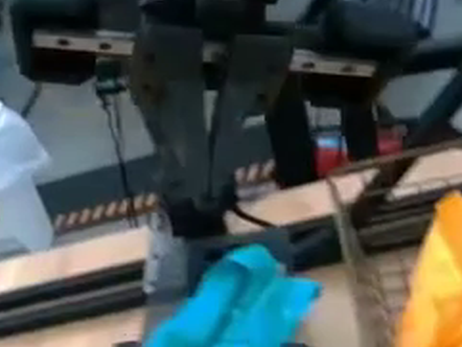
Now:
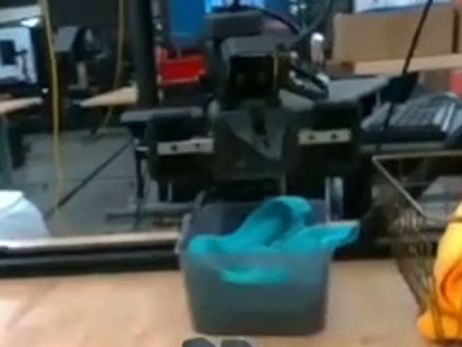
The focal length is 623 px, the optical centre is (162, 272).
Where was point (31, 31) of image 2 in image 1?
out of view
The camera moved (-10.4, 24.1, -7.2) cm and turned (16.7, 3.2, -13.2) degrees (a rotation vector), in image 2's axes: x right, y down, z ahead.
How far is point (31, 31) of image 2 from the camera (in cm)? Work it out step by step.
Match in image 1: out of view, so can't triangulate
Depth by eye ≈ 542.4 cm
